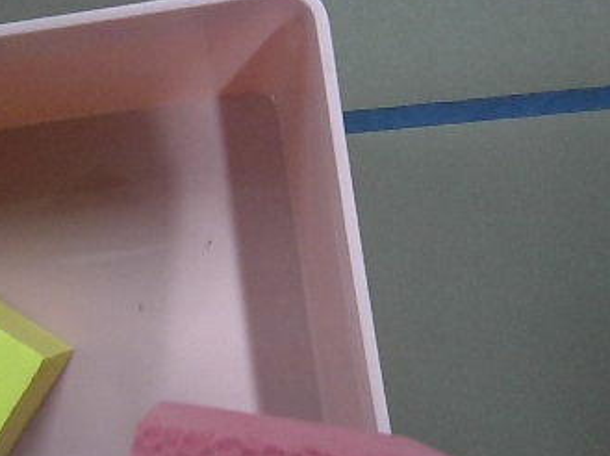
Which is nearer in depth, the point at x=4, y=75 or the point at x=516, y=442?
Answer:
the point at x=4, y=75
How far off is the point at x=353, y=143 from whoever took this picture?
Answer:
approx. 370 mm
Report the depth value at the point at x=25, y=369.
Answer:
approx. 293 mm
